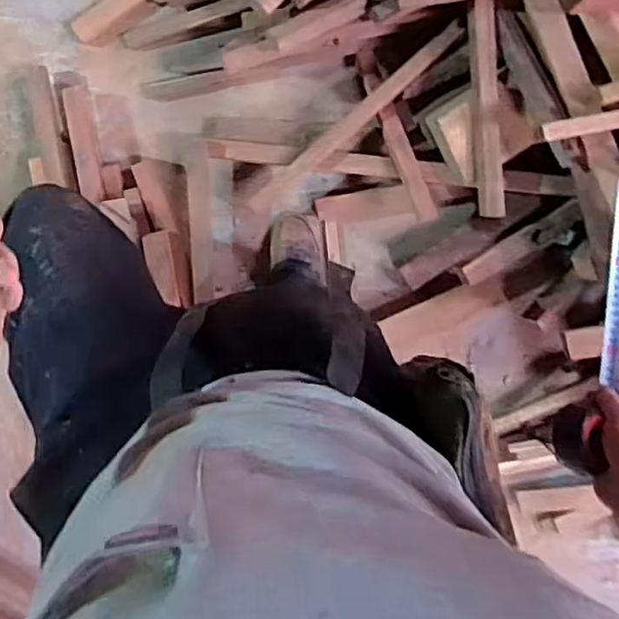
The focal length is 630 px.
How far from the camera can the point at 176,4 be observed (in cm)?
113.4

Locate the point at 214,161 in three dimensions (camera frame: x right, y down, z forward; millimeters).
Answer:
(-193, -304, 1225)

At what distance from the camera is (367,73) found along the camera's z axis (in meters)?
1.218

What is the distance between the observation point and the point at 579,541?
59.98 inches

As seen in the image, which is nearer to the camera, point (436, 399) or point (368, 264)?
point (436, 399)

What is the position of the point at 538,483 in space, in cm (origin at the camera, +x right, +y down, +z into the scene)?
(44.6, 31.4, 150.5)

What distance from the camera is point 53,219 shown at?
0.668 m

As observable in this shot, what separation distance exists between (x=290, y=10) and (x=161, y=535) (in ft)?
3.338

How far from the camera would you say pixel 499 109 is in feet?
3.797

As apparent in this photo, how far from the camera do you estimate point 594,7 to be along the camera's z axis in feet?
3.246

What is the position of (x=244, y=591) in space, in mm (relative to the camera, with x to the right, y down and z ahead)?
(-28, 99, 272)

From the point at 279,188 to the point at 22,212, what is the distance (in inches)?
25.81

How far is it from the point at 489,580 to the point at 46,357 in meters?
0.444

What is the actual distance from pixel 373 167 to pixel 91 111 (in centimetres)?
59.6

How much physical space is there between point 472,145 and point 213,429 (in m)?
0.902

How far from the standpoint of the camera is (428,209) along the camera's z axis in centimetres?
119.3

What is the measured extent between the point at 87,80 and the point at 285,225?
51.5 cm

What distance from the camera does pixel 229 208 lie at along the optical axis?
128.6 cm

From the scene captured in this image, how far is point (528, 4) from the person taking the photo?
1.037m
